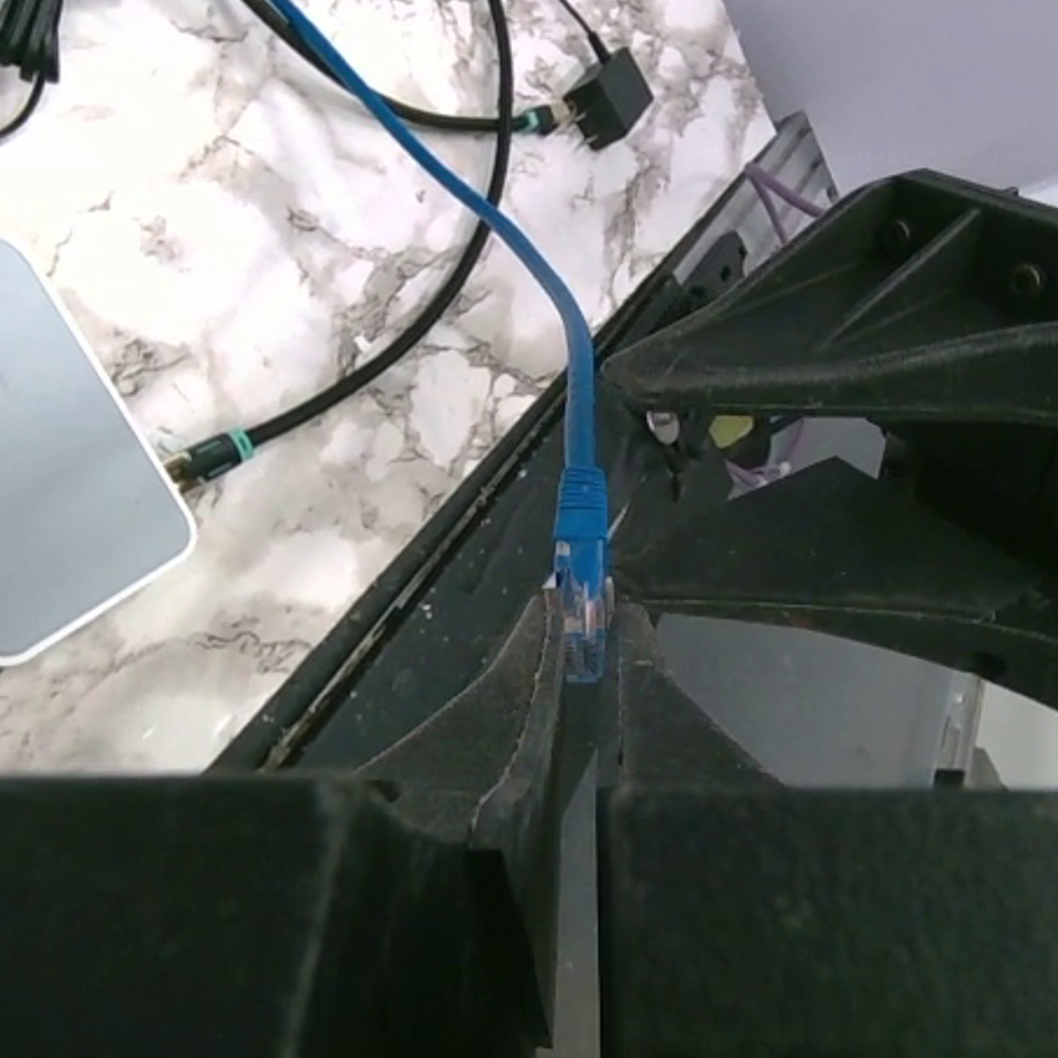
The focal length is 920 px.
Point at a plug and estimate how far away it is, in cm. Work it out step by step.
Position in the image: (608, 101)
Edge pixels: (590, 67), (629, 131)
Apparent size = √((629 − 590)² + (131 − 67)²) = 75 px
Real size ≈ 3.9 cm
Distance from the camera = focal length × real size ÷ apparent size = 920 × 3.9 ÷ 75 = 47.8 cm
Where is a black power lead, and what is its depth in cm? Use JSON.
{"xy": [26, 36], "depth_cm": 25.3}
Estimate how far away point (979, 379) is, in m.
0.152
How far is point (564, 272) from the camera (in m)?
0.481
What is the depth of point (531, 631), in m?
0.126
